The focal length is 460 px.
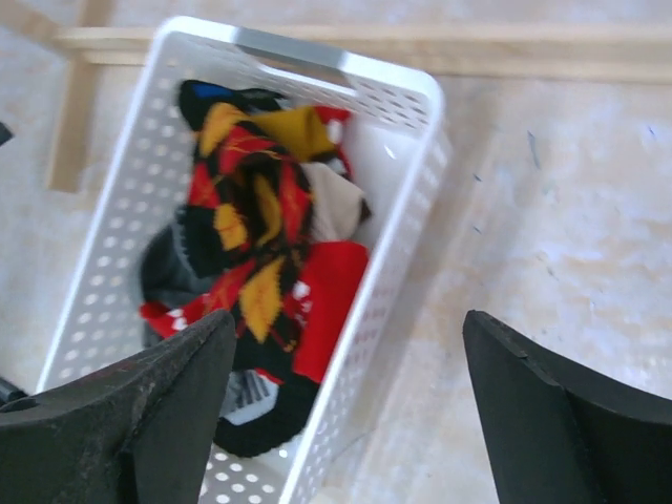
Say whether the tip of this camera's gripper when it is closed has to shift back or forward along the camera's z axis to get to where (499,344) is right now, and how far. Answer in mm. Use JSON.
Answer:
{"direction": "back", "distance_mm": 38}

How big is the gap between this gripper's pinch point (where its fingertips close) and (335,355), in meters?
0.097

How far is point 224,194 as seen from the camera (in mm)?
313

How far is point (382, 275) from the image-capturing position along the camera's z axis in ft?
0.811

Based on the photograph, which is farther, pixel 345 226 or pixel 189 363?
pixel 345 226

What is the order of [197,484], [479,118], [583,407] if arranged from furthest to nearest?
[479,118]
[197,484]
[583,407]

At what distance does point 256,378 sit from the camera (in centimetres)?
33.3

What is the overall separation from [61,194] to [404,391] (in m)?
0.388

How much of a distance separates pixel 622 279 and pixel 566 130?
9.8 cm

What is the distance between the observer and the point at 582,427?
7.0 cm

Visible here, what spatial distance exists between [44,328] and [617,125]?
0.523 metres

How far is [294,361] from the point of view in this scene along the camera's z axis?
25.4 cm

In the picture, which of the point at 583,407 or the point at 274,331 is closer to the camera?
the point at 583,407

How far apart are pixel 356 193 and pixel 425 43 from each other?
110 millimetres

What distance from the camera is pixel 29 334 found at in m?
0.471

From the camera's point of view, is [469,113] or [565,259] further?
[469,113]

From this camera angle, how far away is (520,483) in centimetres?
9.7

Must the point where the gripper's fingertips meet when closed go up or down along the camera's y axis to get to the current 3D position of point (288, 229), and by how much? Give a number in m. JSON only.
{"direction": "up", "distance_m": 0.035}

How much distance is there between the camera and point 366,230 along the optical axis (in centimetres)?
32.2

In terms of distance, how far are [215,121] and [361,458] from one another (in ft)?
0.816

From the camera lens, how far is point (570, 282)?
270 millimetres

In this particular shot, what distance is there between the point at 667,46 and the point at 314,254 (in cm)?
23.6

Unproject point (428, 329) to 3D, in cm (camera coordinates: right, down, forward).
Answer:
(6.3, 5.2, 30.4)

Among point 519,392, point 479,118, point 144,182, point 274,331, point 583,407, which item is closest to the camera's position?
point 583,407

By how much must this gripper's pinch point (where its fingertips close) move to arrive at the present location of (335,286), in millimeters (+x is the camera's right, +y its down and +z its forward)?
(-5, -2, 105)

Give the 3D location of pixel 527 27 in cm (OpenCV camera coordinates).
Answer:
(11.6, -13.5, 26.6)

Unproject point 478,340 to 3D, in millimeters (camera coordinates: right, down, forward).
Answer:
(41, 26, 129)
